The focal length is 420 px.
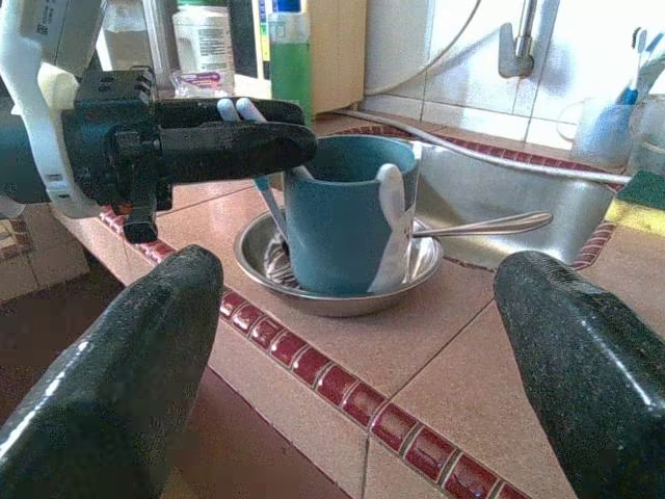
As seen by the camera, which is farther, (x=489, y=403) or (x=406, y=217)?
(x=406, y=217)

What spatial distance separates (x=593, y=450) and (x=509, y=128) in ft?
2.211

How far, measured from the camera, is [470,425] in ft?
0.637

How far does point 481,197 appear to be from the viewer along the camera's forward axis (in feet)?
2.077

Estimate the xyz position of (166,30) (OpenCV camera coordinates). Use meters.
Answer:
(-0.331, -0.431, 0.842)

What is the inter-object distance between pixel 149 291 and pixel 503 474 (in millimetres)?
170

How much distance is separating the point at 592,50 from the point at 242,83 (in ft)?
1.874

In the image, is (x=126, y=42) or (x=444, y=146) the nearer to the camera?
(x=444, y=146)

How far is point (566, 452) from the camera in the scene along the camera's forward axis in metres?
0.071

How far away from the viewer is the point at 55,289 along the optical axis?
1.954ft

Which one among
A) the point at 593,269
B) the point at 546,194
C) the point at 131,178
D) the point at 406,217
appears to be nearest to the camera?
the point at 131,178

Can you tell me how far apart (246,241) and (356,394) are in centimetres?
13.5

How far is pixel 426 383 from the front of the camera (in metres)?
0.216

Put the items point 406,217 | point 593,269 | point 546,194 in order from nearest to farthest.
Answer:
point 406,217
point 593,269
point 546,194

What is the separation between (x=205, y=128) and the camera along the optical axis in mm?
181

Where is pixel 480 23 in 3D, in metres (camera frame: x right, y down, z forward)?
(0.227, -0.334, 0.630)

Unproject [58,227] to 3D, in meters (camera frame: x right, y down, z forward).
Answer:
(-0.371, -0.024, 0.570)

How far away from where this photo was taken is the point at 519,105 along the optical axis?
2.084 ft

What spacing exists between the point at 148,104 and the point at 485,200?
550mm

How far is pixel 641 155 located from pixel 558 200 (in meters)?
0.108

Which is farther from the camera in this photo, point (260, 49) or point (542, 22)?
point (260, 49)

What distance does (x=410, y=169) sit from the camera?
217 millimetres

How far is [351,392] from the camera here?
21.3 centimetres
